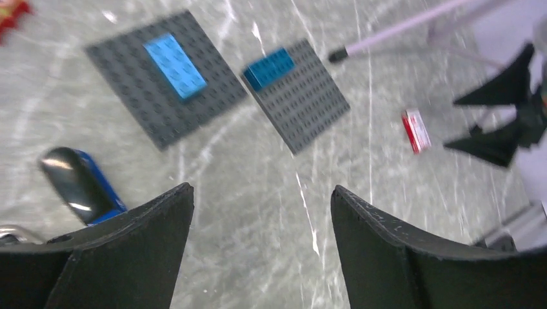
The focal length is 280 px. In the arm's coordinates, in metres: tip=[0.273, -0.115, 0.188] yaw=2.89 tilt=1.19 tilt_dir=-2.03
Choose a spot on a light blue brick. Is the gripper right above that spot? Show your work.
Light blue brick: at (168, 55)
Going straight down, the gripper lands at: (192, 207)
Error right in the picture ~ -0.045 m
Error up in the picture ~ 0.154 m
Picture right, in the arm's axes = (cos(yaw), sin(yaw)) = (cos(2.89), sin(2.89)) = (-0.969, 0.249)
Picture up, in the arm's axes = (-sin(yaw), cos(yaw)) = (-0.249, -0.969)
Move = error right * picture right + error up * picture up = -0.045 * (-0.969, 0.249) + 0.154 * (-0.249, -0.969) = (0.005, -0.160) m
New position = tip + move = (0.273, -0.115) + (0.005, -0.160) = (0.278, -0.275) m
Distance to move = sqrt(0.005**2 + (-0.160)**2) = 0.160 m
Lined up (within 0.02 m)? 0.160 >= 0.02, so no
